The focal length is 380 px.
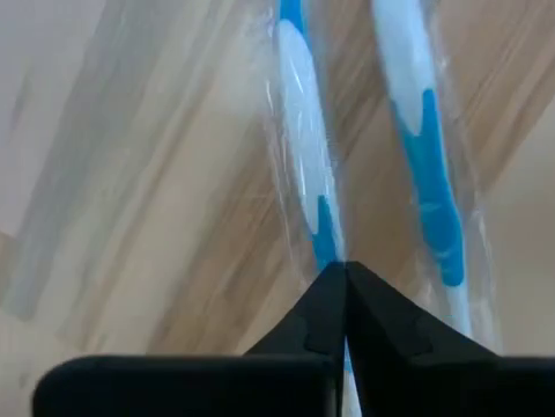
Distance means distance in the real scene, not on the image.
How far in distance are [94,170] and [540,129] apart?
14.2 cm

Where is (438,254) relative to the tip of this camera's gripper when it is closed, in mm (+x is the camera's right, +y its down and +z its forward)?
(31, -5, 9)

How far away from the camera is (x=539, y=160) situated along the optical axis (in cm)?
10.7

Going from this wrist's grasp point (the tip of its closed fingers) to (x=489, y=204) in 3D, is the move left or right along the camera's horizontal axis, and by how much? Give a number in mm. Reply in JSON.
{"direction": "right", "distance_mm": 46}

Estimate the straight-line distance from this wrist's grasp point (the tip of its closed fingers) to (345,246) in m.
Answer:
0.02

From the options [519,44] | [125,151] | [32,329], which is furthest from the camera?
[32,329]

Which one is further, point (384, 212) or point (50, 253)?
point (50, 253)

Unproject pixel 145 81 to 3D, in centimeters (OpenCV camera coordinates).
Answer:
(-4.1, -3.9, 12.1)

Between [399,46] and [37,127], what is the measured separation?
11.7 cm

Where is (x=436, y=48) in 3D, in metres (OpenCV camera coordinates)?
(0.046, -0.047, 0.105)

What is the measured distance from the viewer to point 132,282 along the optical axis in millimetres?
137

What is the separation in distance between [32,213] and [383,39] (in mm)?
129

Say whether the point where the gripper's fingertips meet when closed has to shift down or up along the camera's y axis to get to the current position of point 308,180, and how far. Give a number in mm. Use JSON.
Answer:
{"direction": "up", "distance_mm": 29}

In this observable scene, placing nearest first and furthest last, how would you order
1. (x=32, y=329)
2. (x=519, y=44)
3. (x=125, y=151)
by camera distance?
(x=519, y=44)
(x=125, y=151)
(x=32, y=329)

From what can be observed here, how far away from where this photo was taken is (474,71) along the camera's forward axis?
0.10m

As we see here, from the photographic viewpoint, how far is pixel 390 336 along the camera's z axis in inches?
2.46

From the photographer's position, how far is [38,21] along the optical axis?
122 millimetres

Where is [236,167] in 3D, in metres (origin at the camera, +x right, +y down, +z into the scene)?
(-0.013, -0.013, 0.122)

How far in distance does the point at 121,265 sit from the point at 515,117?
137mm

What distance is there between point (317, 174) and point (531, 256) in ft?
0.24

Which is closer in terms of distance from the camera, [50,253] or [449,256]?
[449,256]

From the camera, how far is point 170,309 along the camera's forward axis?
0.14m

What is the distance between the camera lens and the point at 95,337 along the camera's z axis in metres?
0.14

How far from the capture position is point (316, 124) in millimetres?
115

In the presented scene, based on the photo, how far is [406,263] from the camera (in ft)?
0.39

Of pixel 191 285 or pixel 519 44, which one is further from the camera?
pixel 191 285
